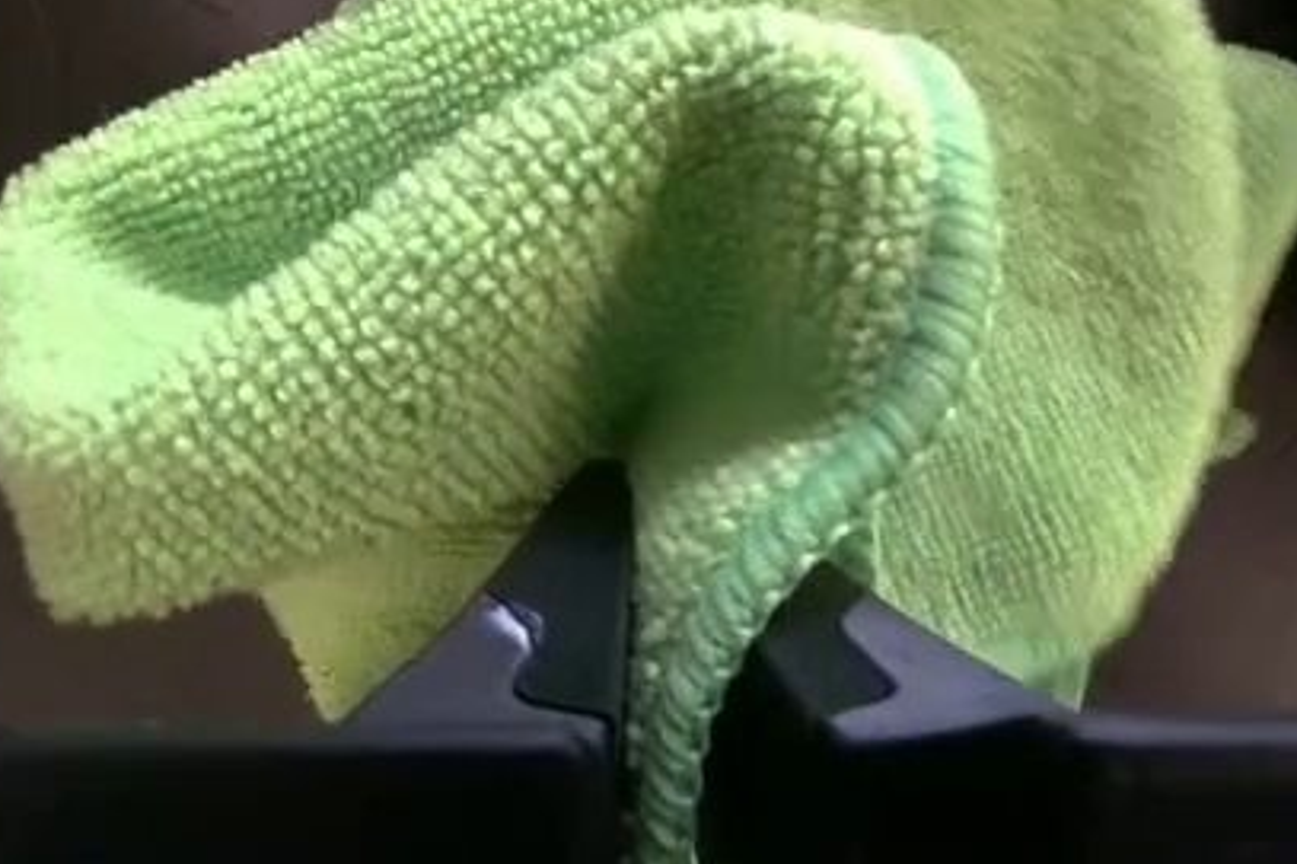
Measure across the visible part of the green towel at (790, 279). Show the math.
True size ≈ 12.8 cm
Endpoints: (274, 618), (1199, 11)
Size in pixels = √((1199 − 274)² + (618 − 11)²) = 1106 px
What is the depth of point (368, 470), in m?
0.098
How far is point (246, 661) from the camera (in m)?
0.187
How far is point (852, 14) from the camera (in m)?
0.113
